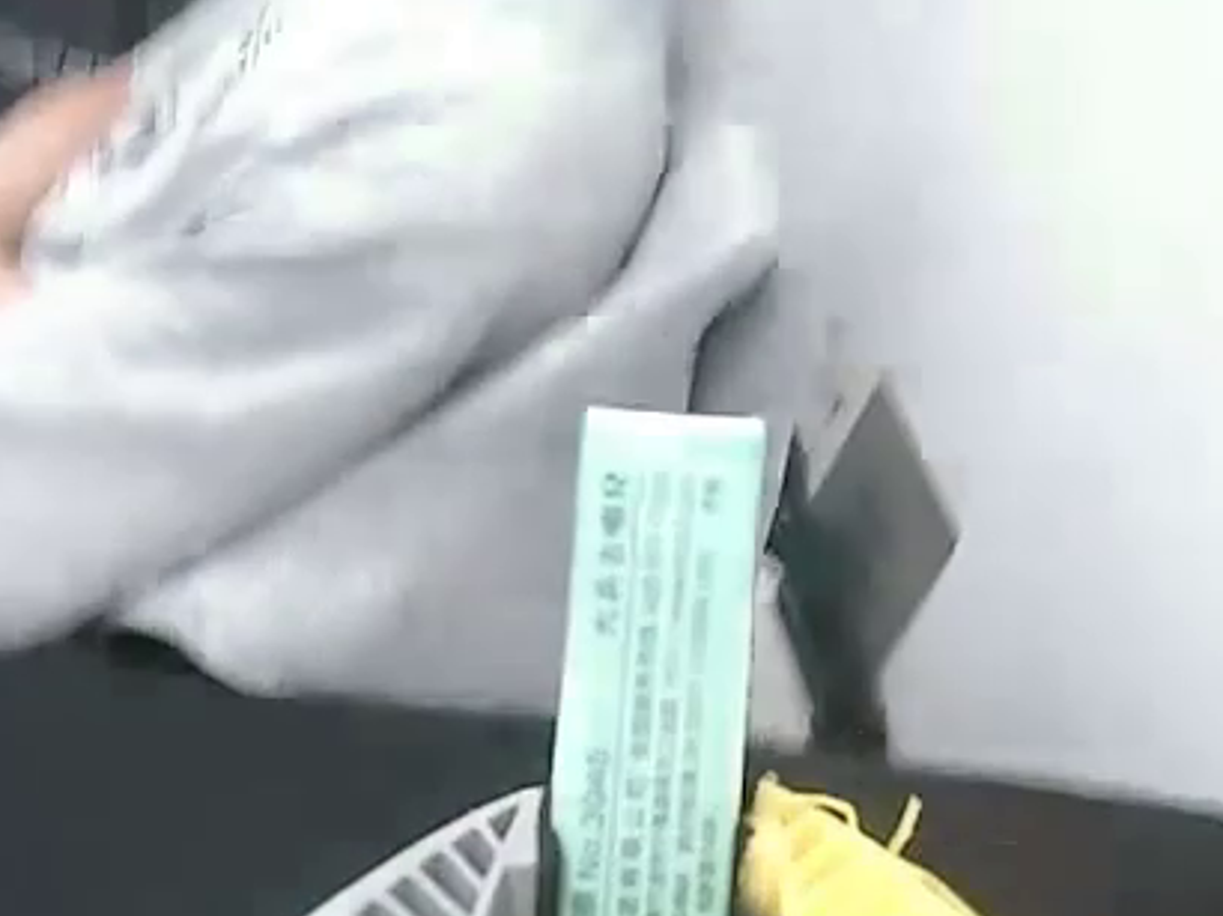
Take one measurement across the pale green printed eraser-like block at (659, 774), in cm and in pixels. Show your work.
True size: about 1.6 cm
Edges: (554, 767), (741, 780)
Size in the image = sqrt((741 - 554)^2 + (780 - 767)^2) = 187 px
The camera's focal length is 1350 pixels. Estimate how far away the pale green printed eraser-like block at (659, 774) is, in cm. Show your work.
Distance from the camera = focal length * true size / size in the image = 1350 * 1.6 / 187 = 11.6 cm
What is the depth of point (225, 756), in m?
0.49
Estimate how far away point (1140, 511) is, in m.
0.95
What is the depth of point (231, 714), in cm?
50.6
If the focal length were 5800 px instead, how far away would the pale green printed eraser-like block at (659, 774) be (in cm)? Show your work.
Distance from the camera = focal length * true size / size in the image = 5800 * 1.6 / 187 = 49.6 cm
